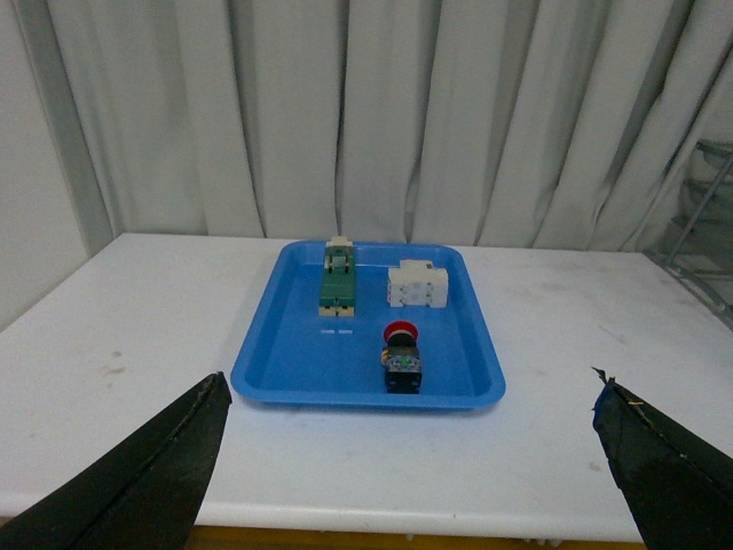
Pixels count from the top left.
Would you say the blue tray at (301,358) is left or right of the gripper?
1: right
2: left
2
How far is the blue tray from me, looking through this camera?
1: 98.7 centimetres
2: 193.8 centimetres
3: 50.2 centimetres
3
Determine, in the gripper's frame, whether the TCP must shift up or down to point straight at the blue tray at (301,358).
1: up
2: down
2
